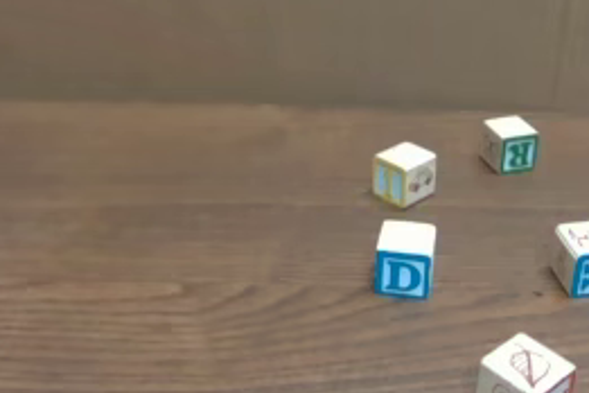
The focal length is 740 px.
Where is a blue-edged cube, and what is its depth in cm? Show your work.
Location: (405, 238)
Edge pixels: (401, 297), (408, 221)
Apparent size = sqrt((408 - 401)^2 + (297 - 221)^2) = 76 px
True size: about 4.2 cm
Distance = focal length * true size / apparent size = 740 * 4.2 / 76 = 40.9 cm
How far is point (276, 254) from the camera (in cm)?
43.6
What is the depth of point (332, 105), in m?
0.648
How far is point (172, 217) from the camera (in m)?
0.468
